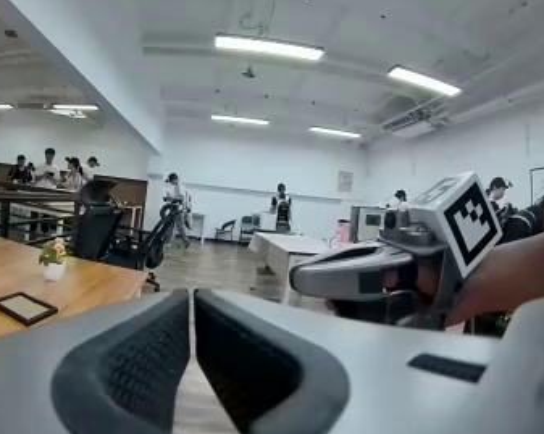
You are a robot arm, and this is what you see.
| farther item, the point at column 380, row 134 vs the point at column 231, row 275 | the point at column 380, row 134 |
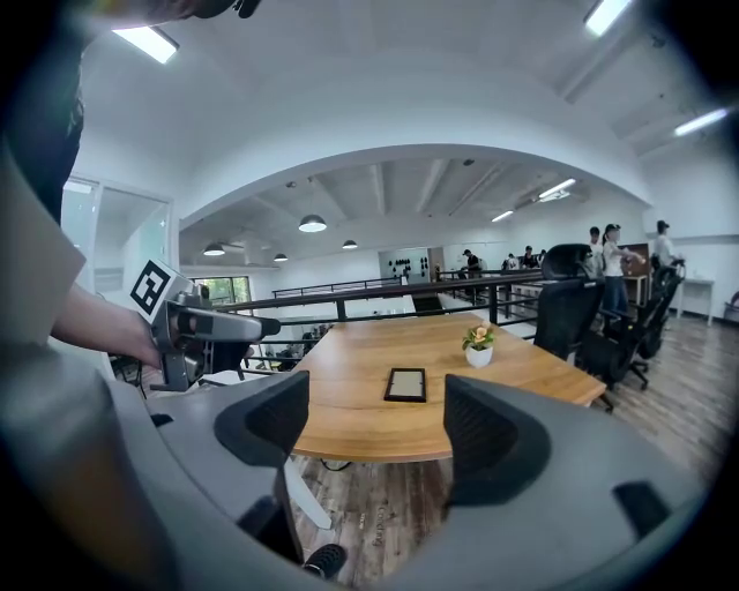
| farther item, the point at column 479, row 164 vs the point at column 313, row 384 | the point at column 479, row 164 |
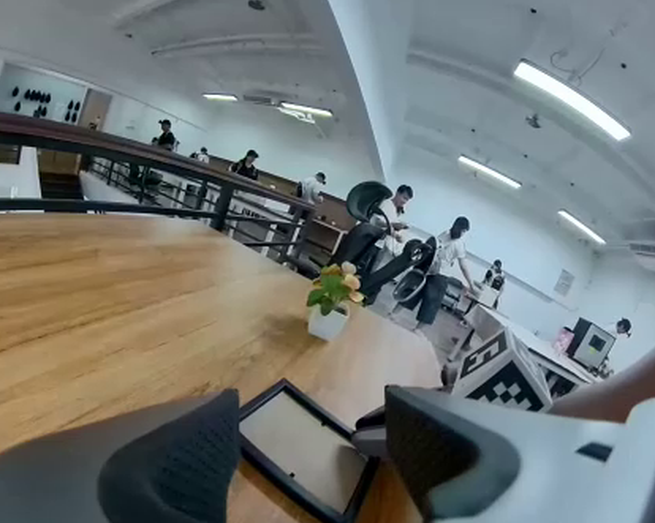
| farther item, the point at column 503, row 101 vs the point at column 350, row 269 | the point at column 503, row 101 |
